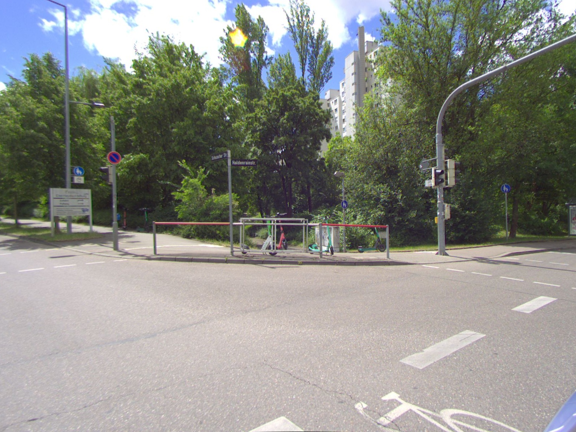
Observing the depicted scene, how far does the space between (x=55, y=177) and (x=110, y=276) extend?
40.6 feet

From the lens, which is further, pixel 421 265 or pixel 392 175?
pixel 392 175

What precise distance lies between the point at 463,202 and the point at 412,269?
37.3ft

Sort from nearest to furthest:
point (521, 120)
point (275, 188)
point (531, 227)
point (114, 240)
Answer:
point (114, 240) → point (521, 120) → point (531, 227) → point (275, 188)

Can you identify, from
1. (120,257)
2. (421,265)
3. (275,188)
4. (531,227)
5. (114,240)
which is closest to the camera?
(421,265)

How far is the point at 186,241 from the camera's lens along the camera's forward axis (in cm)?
1593

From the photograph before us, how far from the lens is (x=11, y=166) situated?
16452 mm

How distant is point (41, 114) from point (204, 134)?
8.42 m

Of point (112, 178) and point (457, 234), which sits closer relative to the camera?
point (457, 234)

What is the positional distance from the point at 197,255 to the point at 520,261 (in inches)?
376

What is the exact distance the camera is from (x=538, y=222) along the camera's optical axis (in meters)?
28.4

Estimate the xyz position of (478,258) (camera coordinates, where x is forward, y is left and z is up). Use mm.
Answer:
(10758, -5846, -1255)

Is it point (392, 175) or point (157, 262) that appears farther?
point (392, 175)

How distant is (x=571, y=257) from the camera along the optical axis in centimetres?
1160

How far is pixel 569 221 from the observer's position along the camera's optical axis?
101 ft

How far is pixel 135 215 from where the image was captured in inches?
911

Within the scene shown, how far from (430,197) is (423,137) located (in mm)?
3325

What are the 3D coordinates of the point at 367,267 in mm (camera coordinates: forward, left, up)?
(9181, -2063, -1277)

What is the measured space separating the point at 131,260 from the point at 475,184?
16.4 meters

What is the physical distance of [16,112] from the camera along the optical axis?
16040 millimetres

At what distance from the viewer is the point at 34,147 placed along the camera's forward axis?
52.8 ft

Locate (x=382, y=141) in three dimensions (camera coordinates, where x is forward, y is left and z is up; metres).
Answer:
(20.84, -5.57, 4.23)

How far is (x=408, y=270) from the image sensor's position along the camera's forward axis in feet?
28.6
